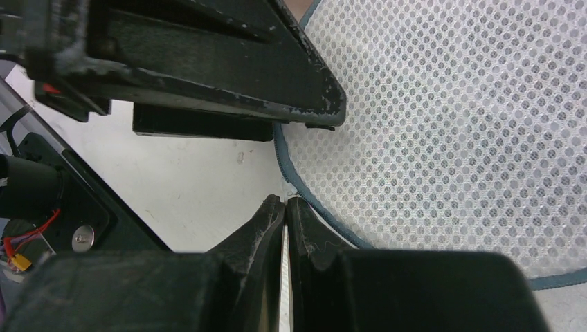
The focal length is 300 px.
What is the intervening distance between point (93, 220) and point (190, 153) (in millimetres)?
129

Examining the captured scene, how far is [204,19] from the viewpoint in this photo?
0.281 ft

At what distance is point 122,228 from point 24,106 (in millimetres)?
261

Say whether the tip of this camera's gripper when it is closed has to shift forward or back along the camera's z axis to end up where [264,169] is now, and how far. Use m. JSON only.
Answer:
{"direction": "forward", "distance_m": 0.125}

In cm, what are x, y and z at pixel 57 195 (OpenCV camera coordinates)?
(-25.9, 3.3, 32.8)

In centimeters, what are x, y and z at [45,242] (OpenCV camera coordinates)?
(-27.2, 8.5, 32.7)

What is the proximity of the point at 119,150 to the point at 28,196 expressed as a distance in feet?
0.310

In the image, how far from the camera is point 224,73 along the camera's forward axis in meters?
0.088

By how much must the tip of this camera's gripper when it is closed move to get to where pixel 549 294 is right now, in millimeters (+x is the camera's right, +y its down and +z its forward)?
(166, 63, 38)

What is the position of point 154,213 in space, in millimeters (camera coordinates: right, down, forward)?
(-137, 48, 300)

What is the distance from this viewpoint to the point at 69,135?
37.3 centimetres

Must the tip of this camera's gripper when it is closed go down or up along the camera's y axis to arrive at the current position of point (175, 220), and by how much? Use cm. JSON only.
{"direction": "down", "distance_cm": 3.5}

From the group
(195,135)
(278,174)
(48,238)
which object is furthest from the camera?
(48,238)

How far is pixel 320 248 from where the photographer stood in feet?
0.271

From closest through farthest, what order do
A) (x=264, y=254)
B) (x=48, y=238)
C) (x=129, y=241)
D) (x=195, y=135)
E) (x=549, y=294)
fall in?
(x=264, y=254) < (x=195, y=135) < (x=549, y=294) < (x=129, y=241) < (x=48, y=238)

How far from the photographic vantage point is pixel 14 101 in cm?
42.1

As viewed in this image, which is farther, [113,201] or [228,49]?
[113,201]

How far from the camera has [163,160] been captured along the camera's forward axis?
0.314 meters

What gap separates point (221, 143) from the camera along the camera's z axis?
29.6 centimetres

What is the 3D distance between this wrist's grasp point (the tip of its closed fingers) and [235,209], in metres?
0.134

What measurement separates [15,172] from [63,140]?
94 mm

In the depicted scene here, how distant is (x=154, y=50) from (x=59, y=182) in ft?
1.122

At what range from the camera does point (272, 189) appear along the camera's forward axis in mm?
266

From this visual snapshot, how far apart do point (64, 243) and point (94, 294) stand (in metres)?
0.371

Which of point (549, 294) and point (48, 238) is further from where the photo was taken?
point (48, 238)

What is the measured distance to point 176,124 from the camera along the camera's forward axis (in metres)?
0.162

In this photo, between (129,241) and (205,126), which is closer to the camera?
(205,126)
